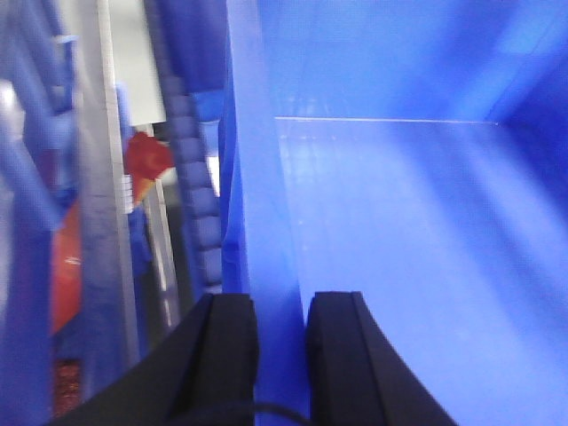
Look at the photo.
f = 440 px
What depth would a depth sensor at the camera report for point [519, 343]?
Answer:
0.295 metres.
What's the camera depth reading for point [198, 192]?
Answer:
0.412 metres.
What distance is point [140, 367] from the camera at?
Answer:
0.080 metres.
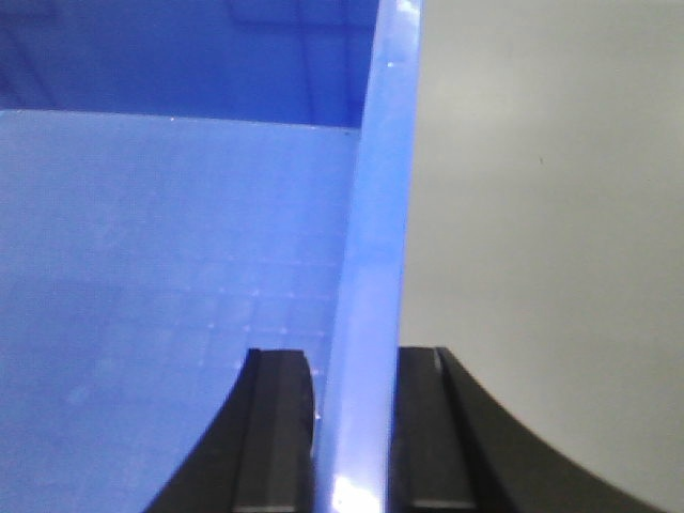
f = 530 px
What depth would a depth sensor at the camera report for point [322, 79]?
Answer:
0.337 metres.
What's the camera depth reading for point [59, 294]?
Answer:
0.310 metres.
What distance is point [239, 72] from the camera at?
Answer:
0.310 metres.
